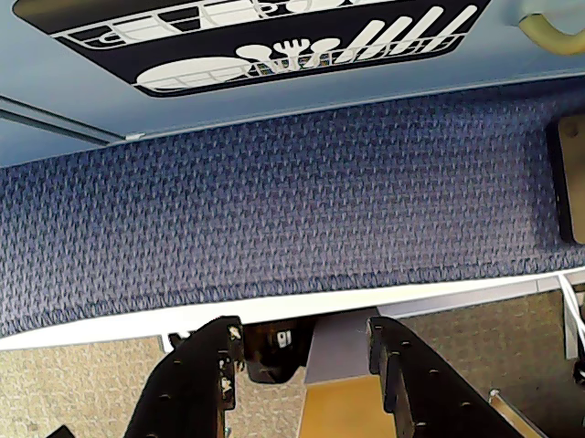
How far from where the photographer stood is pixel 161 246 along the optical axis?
0.341m

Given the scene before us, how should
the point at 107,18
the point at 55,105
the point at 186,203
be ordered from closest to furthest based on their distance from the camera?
the point at 107,18
the point at 55,105
the point at 186,203

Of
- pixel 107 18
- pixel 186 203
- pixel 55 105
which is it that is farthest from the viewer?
pixel 186 203

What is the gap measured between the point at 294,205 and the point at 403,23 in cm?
14.5

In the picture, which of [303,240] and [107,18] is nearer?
[107,18]

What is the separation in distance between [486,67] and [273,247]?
0.485 feet

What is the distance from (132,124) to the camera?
0.303 metres

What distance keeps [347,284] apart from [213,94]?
0.427 ft

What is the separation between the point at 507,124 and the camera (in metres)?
0.319

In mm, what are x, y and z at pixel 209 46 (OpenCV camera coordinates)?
(-36, -60, 207)

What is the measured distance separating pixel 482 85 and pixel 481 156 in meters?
0.038

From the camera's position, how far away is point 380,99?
12.73 inches

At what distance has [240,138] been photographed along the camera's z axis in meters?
0.331

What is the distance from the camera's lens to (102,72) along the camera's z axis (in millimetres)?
218

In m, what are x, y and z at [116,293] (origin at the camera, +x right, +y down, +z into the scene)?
(-0.115, 0.045, 0.346)

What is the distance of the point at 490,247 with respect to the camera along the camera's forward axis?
326 mm

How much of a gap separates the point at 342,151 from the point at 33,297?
0.670 feet

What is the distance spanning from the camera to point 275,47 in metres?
0.219

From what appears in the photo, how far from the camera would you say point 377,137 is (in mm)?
325

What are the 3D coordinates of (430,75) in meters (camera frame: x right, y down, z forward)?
(0.056, -0.068, 0.285)

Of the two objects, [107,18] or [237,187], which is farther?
[237,187]

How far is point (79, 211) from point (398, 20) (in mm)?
225

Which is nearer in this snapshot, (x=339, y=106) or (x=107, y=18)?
(x=107, y=18)
